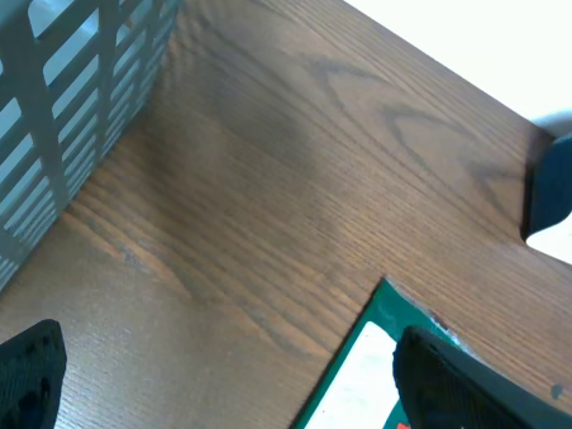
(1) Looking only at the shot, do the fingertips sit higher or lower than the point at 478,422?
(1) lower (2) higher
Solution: (2)
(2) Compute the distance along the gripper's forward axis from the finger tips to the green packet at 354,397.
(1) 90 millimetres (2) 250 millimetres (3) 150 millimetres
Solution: (3)
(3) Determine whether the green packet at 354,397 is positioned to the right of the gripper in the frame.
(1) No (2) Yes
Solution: (2)
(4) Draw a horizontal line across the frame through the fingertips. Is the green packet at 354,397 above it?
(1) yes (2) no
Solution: (2)
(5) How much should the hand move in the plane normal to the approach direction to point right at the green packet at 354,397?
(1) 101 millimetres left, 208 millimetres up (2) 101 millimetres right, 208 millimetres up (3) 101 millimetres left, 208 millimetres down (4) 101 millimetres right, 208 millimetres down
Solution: (4)
